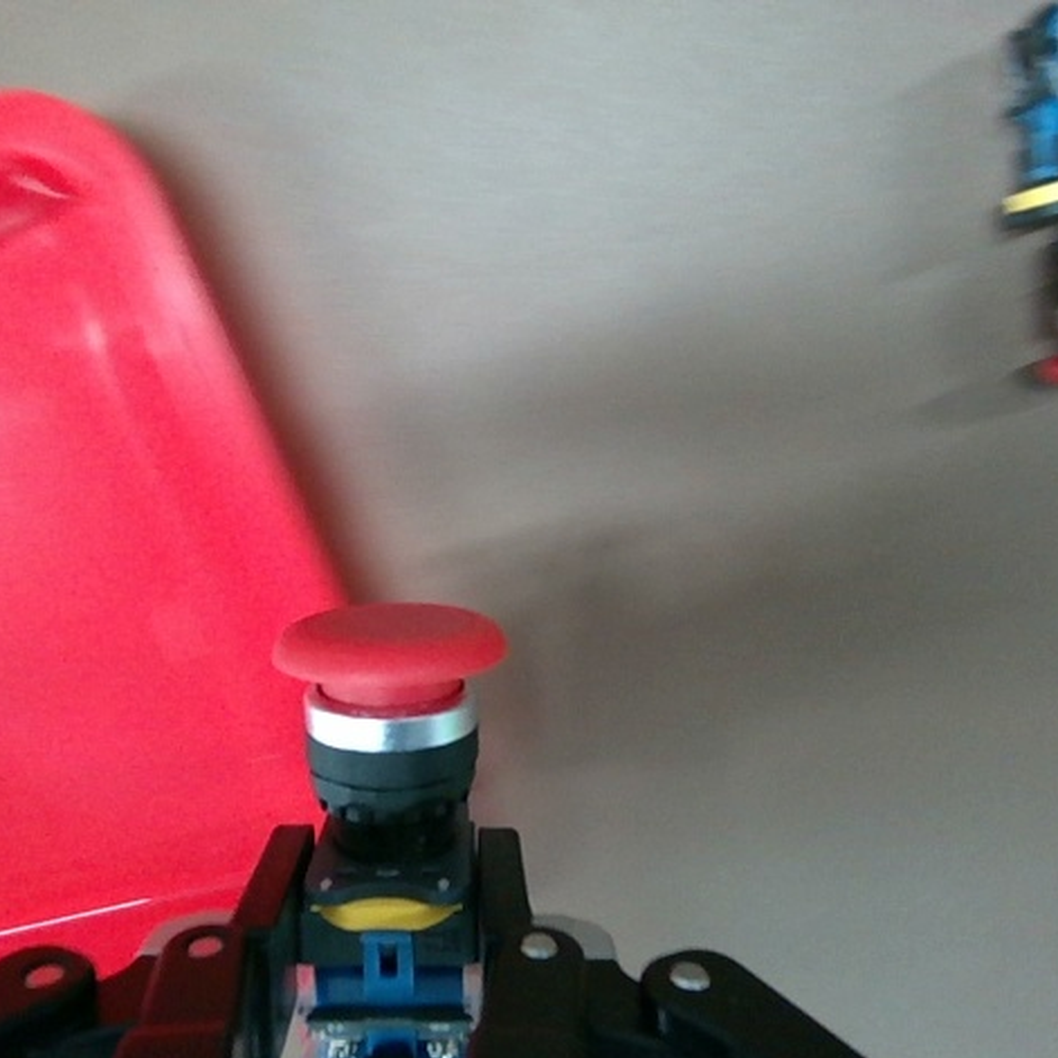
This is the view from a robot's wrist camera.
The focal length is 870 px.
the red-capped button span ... 1.4 inches
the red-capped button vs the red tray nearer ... the red-capped button
